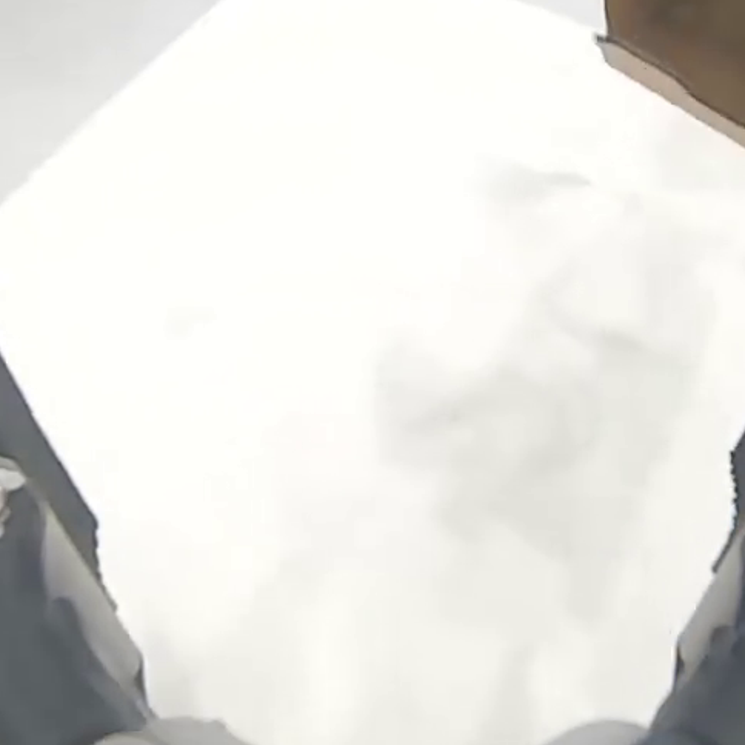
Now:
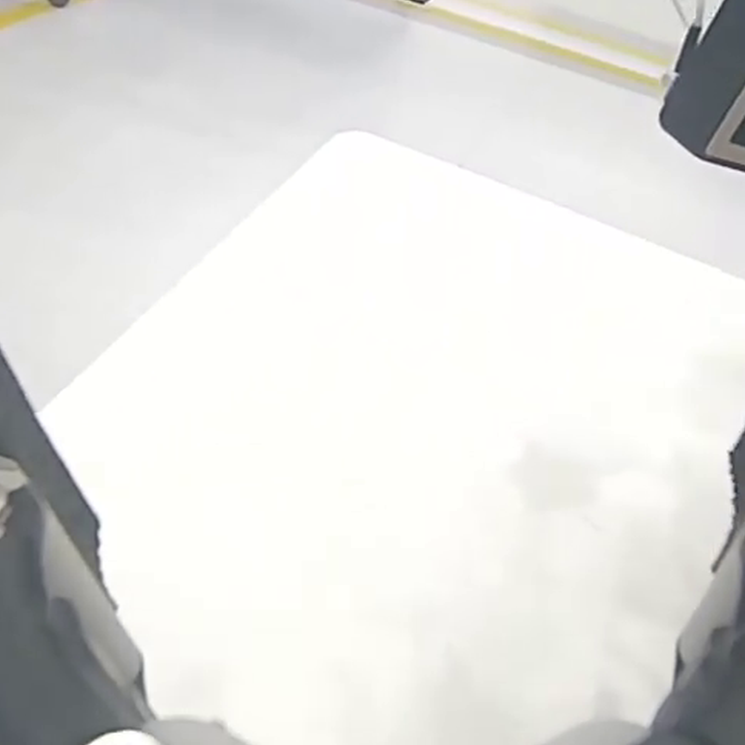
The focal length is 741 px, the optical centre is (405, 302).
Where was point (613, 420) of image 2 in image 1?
[600, 229]
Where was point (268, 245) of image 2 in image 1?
[206, 58]
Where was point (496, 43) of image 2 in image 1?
out of view
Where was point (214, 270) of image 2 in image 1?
[144, 86]
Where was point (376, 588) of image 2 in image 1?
[332, 412]
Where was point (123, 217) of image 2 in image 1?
[86, 76]
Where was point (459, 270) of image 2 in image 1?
[426, 77]
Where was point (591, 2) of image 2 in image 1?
out of view
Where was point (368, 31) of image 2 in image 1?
out of view
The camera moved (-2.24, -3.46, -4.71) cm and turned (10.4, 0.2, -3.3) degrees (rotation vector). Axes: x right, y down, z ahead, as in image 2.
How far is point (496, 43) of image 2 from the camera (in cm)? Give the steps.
Same point in image 1: out of view, so can't triangulate
Estimated depth ~ 286.0 cm
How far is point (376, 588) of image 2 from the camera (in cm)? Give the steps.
Same point in image 1: (332, 412)
Lens distortion: small
With the camera's turn undone = (332, 412) rotated by (-10.4, -0.2, 3.3) degrees = (316, 550)
Parallax in x = 316 - 376 = -60 px
Pixels from centre = 316 - 405 = -89 px
Depth = (focal length * move right - pixels from centre * move ahead) / parallax = (741 * (-2.24) - (-89) * (-4.71)) / (-60) = (-1659.84 - 419.19) / (-60) = -2079.03 / (-60) = 34.7 cm
